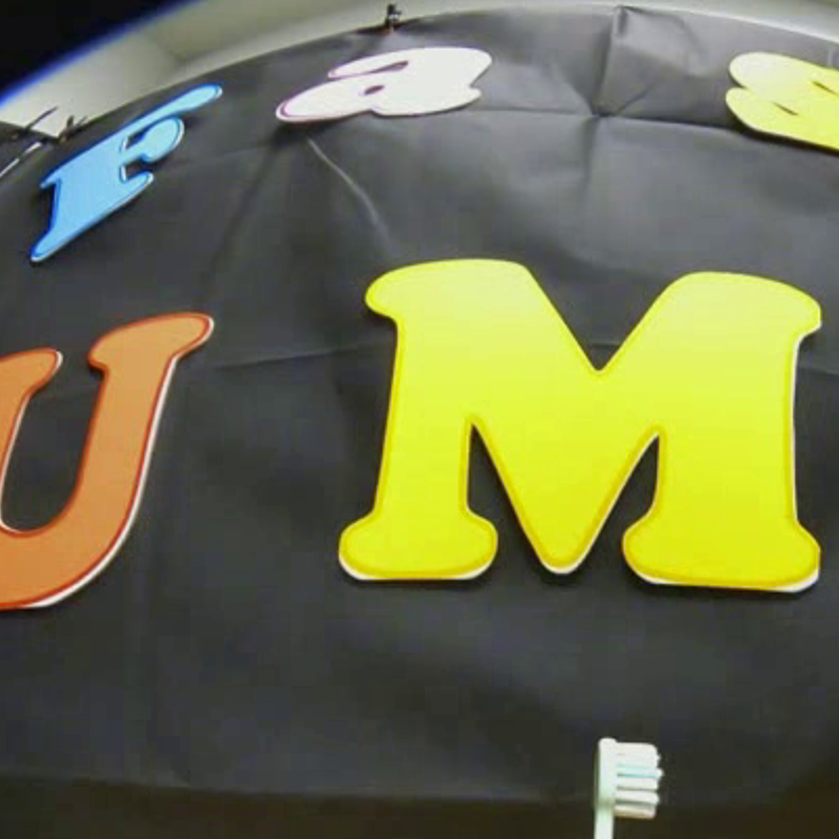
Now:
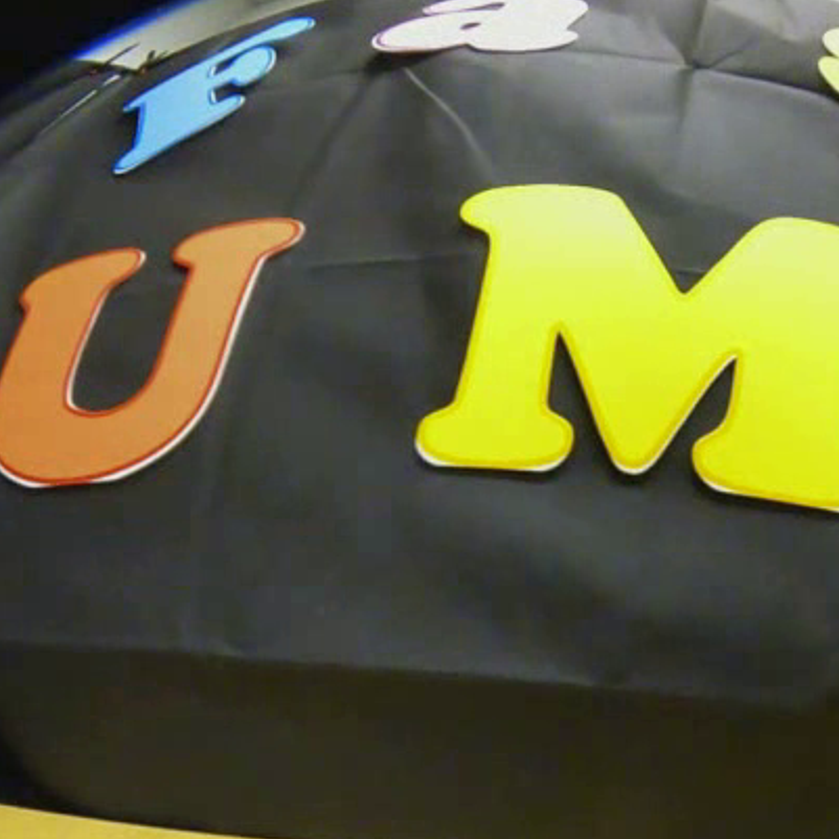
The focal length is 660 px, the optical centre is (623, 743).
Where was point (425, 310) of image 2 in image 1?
[339, 409]
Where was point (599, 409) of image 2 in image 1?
[522, 505]
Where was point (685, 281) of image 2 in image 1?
[600, 356]
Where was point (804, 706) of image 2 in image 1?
[765, 793]
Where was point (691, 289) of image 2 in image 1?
[607, 364]
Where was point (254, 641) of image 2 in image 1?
[201, 767]
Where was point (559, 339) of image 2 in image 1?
[474, 433]
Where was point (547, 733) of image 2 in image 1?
out of view
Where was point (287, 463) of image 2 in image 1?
[215, 583]
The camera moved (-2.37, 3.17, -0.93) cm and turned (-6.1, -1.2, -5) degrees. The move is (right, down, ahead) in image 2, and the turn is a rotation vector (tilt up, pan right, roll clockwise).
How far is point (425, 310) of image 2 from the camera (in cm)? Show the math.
Same point in image 1: (339, 409)
Lens distortion: too large to triangulate
Estimated depth ≈ 35.2 cm
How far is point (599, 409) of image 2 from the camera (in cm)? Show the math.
Same point in image 1: (522, 505)
Lens distortion: too large to triangulate
Estimated depth ≈ 38.9 cm
